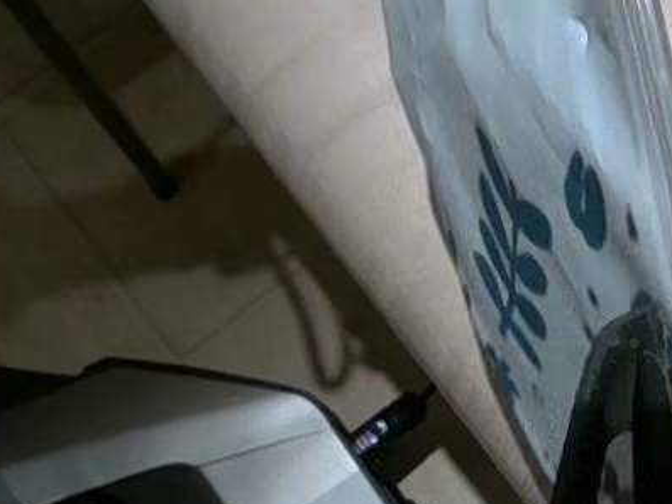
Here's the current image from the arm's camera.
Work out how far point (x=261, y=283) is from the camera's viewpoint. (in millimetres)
1135 mm

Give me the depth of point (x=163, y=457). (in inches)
31.8 in

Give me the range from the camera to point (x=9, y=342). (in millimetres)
1171 mm

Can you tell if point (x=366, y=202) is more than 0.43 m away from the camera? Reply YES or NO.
NO

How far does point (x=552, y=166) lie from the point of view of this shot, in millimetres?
143 mm

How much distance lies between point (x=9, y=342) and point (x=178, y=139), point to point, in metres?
0.260 m

